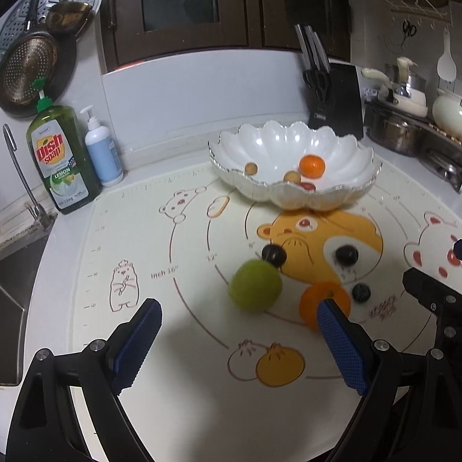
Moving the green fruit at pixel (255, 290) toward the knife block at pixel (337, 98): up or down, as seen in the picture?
up
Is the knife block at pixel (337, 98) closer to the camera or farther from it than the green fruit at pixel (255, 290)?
farther
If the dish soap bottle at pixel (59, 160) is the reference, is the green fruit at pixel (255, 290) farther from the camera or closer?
closer
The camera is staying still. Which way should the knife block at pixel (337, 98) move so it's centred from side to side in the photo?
left
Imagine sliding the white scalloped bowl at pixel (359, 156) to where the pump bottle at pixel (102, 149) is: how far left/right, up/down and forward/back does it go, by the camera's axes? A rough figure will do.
left 496 mm, up 29 mm and forward 12 mm
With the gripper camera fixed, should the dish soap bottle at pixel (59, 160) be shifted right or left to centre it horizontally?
right
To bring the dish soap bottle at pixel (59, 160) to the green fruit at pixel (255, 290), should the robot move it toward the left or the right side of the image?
right
